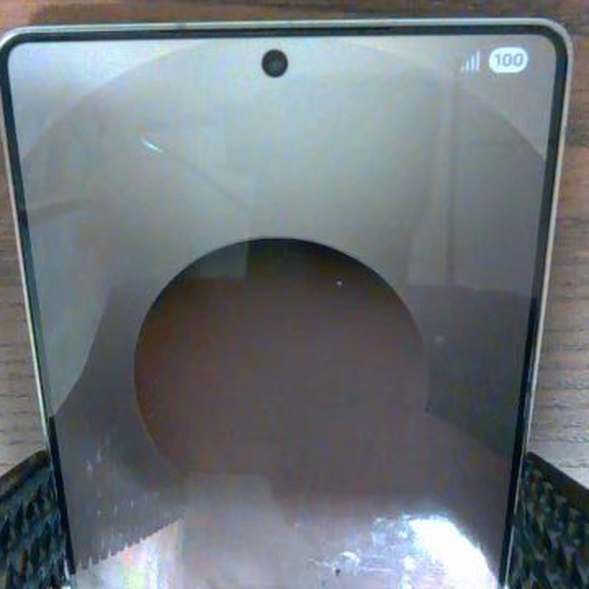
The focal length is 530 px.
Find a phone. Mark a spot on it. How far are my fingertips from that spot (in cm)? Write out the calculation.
Where the fingertips would meet: at (290, 484), depth ≈ 9.5 cm
Phone: at (282, 177), depth ≈ 7.5 cm
Ahead = object depth - fingertip depth = 7.5 - 9.5 = -2.0 cm
Right of the fingertips ≈ -0.1 cm
Down from the fingertips ≈ -5.0 cm
Distance = sqrt(ahead^2 + right^2 + down^2) = sqrt((-2.0)^2 + (-0.1)^2 + (-5.0)^2) = 5.4 cm
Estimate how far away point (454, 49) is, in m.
0.071
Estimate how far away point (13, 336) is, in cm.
9.0
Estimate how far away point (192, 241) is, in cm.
7.8
